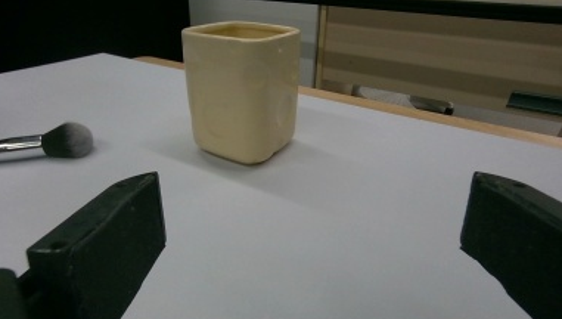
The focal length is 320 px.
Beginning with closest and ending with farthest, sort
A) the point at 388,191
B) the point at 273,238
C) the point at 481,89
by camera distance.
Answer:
the point at 273,238 → the point at 388,191 → the point at 481,89

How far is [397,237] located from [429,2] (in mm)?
962

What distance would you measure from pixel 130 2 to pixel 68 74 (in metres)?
1.18

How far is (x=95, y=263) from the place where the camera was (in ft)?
0.20

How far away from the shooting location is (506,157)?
317mm

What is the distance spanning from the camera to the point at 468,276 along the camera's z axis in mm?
188

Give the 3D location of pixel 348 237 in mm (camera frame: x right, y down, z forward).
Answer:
(46, 52, 215)

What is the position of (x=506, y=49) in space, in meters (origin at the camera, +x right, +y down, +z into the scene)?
(0.818, -0.398, 1.150)

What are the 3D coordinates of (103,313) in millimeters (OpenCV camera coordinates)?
(-36, 32, 65)

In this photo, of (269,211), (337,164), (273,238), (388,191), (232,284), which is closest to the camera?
(232,284)

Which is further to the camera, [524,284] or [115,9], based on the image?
[115,9]

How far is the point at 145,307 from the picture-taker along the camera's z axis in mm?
165

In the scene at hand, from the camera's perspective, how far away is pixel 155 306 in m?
0.17

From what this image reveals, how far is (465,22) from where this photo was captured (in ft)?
3.87

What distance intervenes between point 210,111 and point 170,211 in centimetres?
9.0

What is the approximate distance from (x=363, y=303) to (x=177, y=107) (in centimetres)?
33.1

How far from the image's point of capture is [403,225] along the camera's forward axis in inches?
8.90

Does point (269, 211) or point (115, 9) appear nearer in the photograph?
point (269, 211)

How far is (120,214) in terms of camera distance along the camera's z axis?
71 mm

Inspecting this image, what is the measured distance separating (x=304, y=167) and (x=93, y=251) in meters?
0.24

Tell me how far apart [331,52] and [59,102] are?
127.3 cm

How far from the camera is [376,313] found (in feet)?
0.54

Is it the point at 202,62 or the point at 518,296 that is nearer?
the point at 518,296
